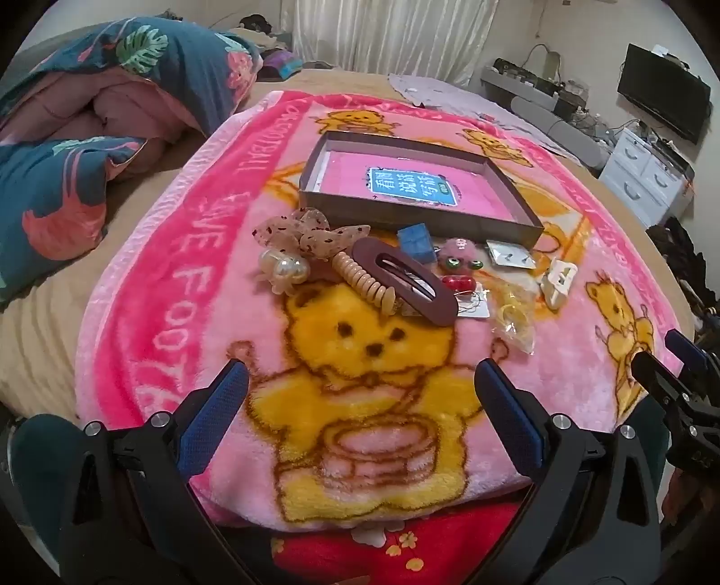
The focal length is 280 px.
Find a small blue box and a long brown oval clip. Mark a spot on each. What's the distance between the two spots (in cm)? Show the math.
Small blue box: at (413, 238), depth ≈ 25.9 cm
Long brown oval clip: at (388, 265), depth ≈ 23.7 cm
Difference across the image ≈ 3.8 cm
Depth difference = 25.9 − 23.7 = 2.2 cm
Straight-line distance = √(difference across the image² + depth difference²) = √(3.8² + 2.2²) = 4.4 cm
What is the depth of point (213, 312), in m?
0.208
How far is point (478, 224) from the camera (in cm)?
28.8
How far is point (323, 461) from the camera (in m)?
0.157
